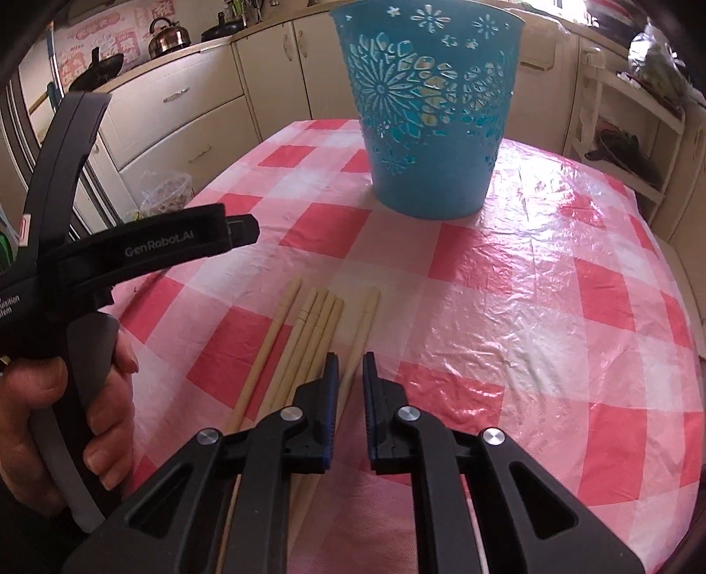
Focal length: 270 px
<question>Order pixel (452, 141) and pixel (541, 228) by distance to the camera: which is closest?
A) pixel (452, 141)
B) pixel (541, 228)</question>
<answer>A</answer>
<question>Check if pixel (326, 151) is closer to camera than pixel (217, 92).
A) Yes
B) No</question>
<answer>A</answer>
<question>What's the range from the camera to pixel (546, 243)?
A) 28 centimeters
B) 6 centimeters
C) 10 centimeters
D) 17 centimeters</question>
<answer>D</answer>
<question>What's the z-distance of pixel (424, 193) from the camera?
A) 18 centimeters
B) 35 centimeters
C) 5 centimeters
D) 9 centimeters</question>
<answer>A</answer>
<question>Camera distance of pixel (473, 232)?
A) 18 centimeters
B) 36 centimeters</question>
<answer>A</answer>
